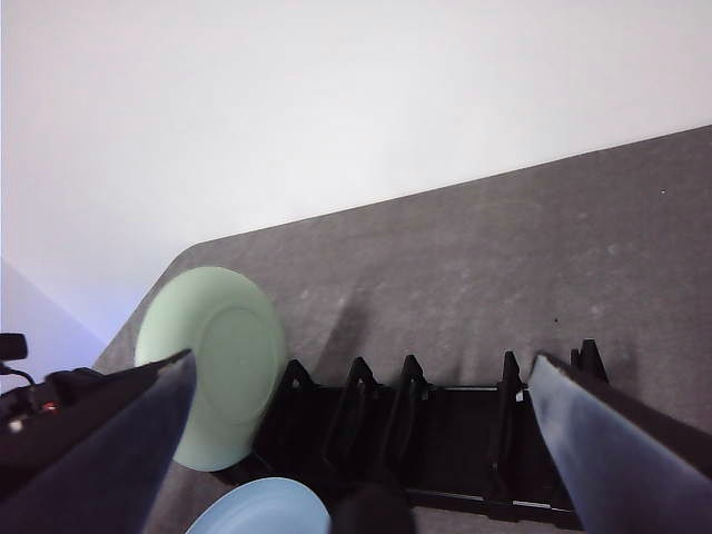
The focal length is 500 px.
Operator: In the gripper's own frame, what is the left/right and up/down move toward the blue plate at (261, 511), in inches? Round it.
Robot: It's 4 inches to the left and 13 inches down.
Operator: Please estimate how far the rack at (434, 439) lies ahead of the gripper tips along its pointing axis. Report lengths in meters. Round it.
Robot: I'd say 0.27 meters.
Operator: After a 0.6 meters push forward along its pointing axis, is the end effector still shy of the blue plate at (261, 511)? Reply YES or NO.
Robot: NO
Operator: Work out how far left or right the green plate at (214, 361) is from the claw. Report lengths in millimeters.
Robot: It comes to 130 millimeters to the left.
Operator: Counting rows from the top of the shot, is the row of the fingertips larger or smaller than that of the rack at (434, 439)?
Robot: The row number is smaller for the fingertips.
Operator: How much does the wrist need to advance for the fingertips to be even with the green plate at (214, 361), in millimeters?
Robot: Roughly 260 millimeters.
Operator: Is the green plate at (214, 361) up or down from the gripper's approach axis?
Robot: It's down in the gripper's frame.
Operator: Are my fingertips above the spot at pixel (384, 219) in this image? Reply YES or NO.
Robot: NO.
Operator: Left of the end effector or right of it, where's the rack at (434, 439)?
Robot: Right, judging by the image.
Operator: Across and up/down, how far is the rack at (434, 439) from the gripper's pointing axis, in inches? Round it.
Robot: The alignment correction needed for the rack at (434, 439) in the tool frame is 3 inches to the right and 10 inches down.
